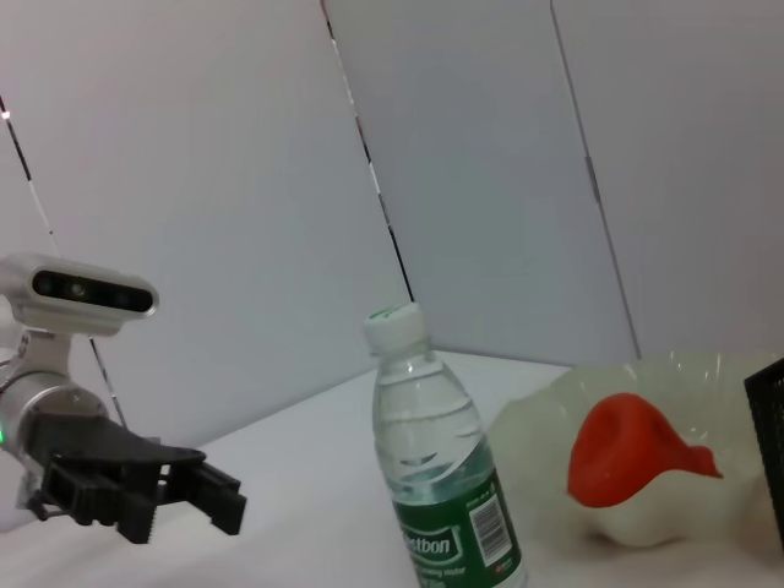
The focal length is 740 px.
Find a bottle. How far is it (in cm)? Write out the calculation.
Pixel: (441, 471)
Edge pixels: (380, 471), (486, 439)
Size in the image = √((486 − 380)² + (471 − 439)²) = 111 px
Physical size ≈ 5.9 cm
Depth = focal length × physical size / size in the image = 740 × 5.9 / 111 = 39.3 cm
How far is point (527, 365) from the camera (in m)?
0.836
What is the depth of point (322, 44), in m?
0.963
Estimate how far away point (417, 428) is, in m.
0.379
